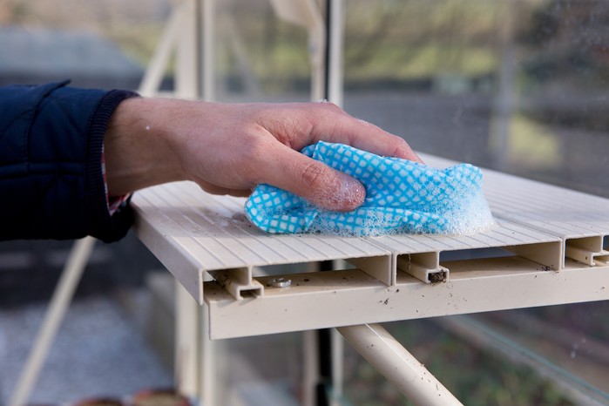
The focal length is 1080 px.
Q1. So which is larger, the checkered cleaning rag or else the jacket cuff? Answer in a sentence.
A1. That's the checkered cleaning rag.

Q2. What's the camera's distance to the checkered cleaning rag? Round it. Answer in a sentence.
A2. It's roughly 26 inches from the lens.

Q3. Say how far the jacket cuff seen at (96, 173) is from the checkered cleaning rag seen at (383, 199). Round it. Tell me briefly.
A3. 8 inches

